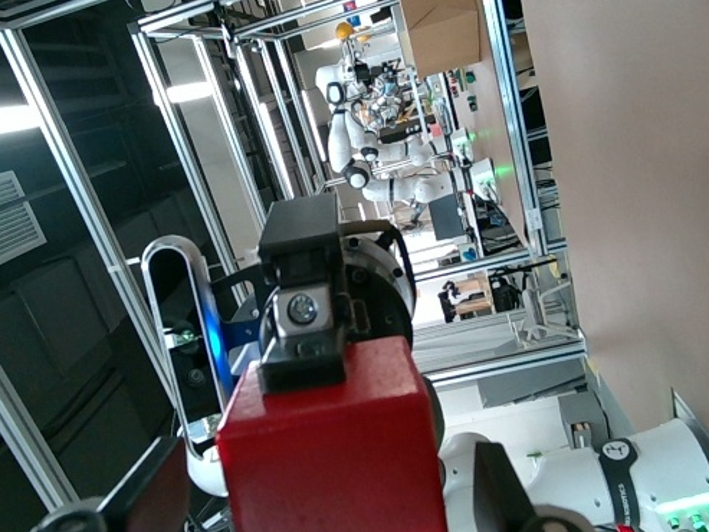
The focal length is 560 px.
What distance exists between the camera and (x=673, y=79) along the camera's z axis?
1.979 ft

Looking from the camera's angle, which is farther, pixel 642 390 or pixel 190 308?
pixel 642 390

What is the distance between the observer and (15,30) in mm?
1315

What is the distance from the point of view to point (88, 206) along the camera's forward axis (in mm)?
1483

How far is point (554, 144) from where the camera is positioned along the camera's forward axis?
125.1cm

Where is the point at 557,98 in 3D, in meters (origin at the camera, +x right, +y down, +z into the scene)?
(0.417, -0.345, 1.122)

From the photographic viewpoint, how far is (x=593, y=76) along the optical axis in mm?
869

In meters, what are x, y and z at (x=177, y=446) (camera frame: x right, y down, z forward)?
(-0.046, 0.047, 0.148)

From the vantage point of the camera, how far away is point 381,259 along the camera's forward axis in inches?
12.96

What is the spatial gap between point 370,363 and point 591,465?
77.0cm

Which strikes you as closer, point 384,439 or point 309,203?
point 384,439

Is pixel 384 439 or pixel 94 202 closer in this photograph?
pixel 384 439

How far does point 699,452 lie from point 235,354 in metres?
0.740

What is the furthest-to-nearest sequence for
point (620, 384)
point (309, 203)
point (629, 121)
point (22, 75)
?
point (22, 75), point (620, 384), point (629, 121), point (309, 203)

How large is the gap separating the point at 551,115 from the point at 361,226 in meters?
1.015

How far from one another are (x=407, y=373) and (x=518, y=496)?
2.15 inches

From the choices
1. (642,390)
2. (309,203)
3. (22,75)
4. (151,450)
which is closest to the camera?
(151,450)

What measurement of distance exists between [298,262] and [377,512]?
0.088 metres

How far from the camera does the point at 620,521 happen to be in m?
0.778

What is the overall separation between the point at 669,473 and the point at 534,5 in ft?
2.973

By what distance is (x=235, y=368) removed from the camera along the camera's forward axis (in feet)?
1.062

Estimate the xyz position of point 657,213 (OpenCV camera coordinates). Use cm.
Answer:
(41.6, -7.2, 74.5)

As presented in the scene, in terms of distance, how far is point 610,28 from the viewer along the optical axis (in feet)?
2.462
